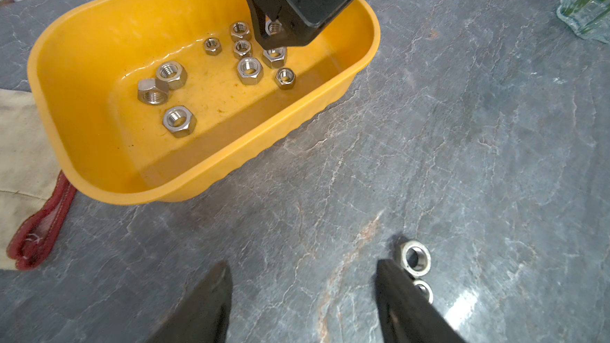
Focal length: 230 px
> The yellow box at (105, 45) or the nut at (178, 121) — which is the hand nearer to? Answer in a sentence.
I'd say the nut.
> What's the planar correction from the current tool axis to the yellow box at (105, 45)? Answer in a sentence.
The gripper should go 0.171 m left and 0.064 m up.
